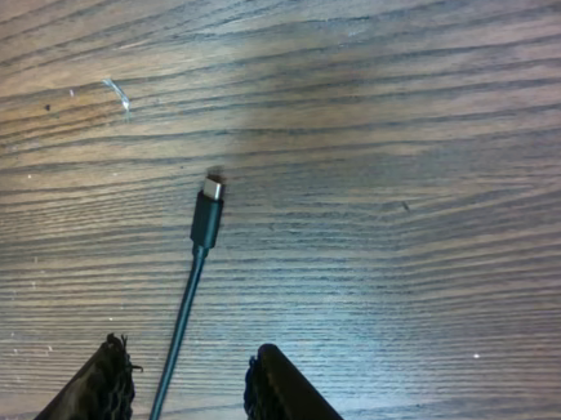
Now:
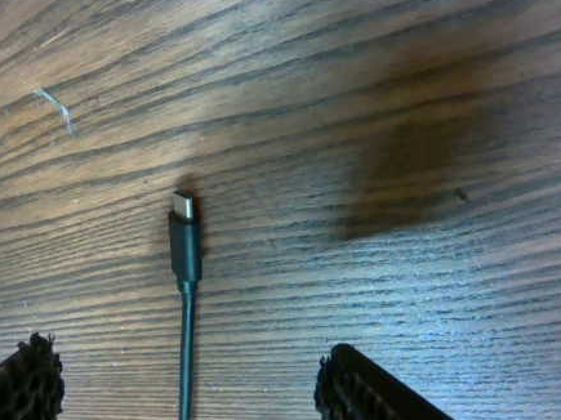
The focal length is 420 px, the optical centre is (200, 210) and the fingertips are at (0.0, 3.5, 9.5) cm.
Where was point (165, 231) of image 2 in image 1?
[189, 207]
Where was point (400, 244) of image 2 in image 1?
[361, 235]
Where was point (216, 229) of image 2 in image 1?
[230, 211]
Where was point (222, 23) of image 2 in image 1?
[270, 64]
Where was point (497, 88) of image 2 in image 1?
[436, 141]
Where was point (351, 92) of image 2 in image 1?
[348, 127]
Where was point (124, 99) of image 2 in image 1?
[180, 102]
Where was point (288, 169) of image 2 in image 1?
[294, 173]
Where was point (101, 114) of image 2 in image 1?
[158, 109]
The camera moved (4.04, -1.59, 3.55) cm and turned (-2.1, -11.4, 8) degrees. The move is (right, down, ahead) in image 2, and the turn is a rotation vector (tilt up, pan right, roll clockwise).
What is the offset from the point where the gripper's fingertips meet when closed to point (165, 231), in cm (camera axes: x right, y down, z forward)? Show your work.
In image 1: (189, 207)
Lens distortion: small
Corrected for the turn = (189, 207) rotated by (2.1, 11.4, -8) degrees = (272, 187)
Disparity in x = 272 - 165 = 107 px
Pixels from centre = 272 - 200 = 72 px
Depth = (focal length × move right - pixels from centre × move ahead) / disparity = (420 × 4.04 - 72 × 3.55) / 107 = (1696.8 - 255.6) / 107 = 1441.2 / 107 = 13.5 cm
Right of the camera = (x - centre x) × depth / focal length = (165 - 200) × 13.5 / 420 = -1.1 cm
Down from the camera = (y - centre y) × depth / focal length = (231 - 210) × 13.5 / 420 = 0.7 cm
Offset = (right, down, depth) - fingertips = (-1.1, 0.7, 13.5) - (0.0, 3.5, 9.5) = (-1.1, -2.8, 4.0) cm
If I closed now, would that point be between the fingertips? no
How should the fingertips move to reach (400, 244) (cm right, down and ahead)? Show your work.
In image 1: (361, 235)
Lens distortion: small
Corrected for the turn = (361, 235) rotated by (2.1, 11.4, -8) degrees = (467, 190)
Disparity in x = 467 - 400 = 67 px
Pixels from centre = 467 - 200 = 267 px
Depth = (focal length × move right - pixels from centre × move ahead) / disparity = (420 × 4.04 - 267 × 3.55) / 67 = (1696.8 - 947.85) / 67 = 748.95 / 67 = 11.2 cm
Right of the camera = (x - centre x) × depth / focal length = (400 - 200) × 11.2 / 420 = 5.3 cm
Down from the camera = (y - centre y) × depth / focal length = (244 - 210) × 11.2 / 420 = 0.9 cm
Offset = (right, down, depth) - fingertips = (5.3, 0.9, 11.2) - (0.0, 3.5, 9.5) = (5.3, -2.6, 1.7) cm
If I closed now, would that point be between the fingertips? no
